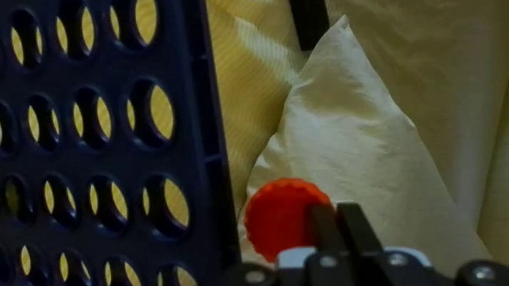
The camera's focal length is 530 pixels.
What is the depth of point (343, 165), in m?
0.519
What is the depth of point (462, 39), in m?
1.118
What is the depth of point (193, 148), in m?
0.180
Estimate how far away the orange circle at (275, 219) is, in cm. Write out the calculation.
Actual span ≈ 3.0 cm
Edges: (247, 232), (328, 198)
Span in pixels = √((328 - 247)² + (232 - 198)²) = 88 px
Depth = focal length × actual span / span in pixels = 530 × 3.0 / 88 = 18.1 cm
